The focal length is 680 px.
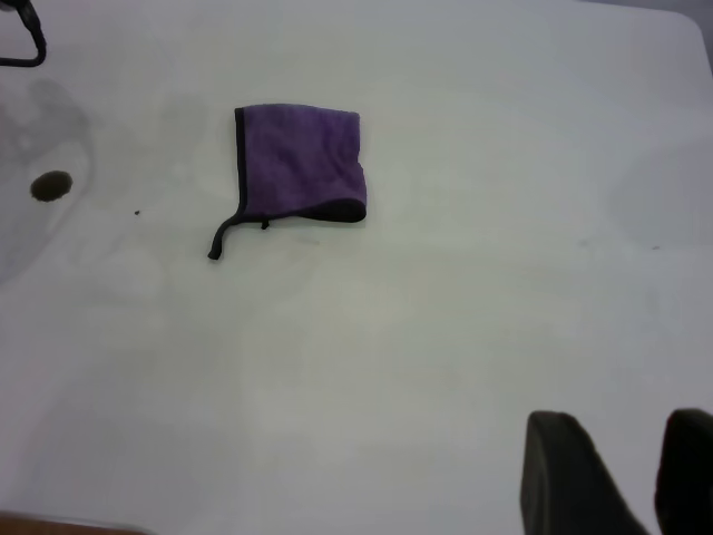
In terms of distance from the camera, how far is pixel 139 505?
1.473ft

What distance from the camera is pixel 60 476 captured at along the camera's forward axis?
456 mm

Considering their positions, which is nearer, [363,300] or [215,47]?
[363,300]

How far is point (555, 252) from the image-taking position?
0.558m

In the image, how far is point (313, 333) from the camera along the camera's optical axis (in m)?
0.514

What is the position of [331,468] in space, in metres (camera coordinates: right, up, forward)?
(-0.013, -0.134, 0.464)

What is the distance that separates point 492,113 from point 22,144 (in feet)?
1.377

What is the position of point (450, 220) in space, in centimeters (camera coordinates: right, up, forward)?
(8.4, 4.5, 57.0)

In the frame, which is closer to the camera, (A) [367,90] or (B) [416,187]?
(B) [416,187]

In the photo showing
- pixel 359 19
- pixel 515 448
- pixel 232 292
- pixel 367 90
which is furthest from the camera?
pixel 359 19

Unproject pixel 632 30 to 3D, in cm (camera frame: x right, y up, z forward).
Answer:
(28.6, 24.6, 69.4)

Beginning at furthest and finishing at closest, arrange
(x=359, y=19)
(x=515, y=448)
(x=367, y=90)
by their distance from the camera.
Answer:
(x=359, y=19)
(x=367, y=90)
(x=515, y=448)

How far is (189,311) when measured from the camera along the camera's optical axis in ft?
1.706

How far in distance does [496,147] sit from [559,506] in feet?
1.799

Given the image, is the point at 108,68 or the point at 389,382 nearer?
the point at 389,382

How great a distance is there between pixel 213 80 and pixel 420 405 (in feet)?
1.188

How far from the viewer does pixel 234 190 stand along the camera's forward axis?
57.8 cm

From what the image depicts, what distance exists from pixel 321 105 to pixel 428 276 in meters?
0.202

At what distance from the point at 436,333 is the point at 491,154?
0.187 m

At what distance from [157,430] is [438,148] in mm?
335

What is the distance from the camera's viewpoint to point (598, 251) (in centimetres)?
56.0

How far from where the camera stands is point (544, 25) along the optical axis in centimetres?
69.4

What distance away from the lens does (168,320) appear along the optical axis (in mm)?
516
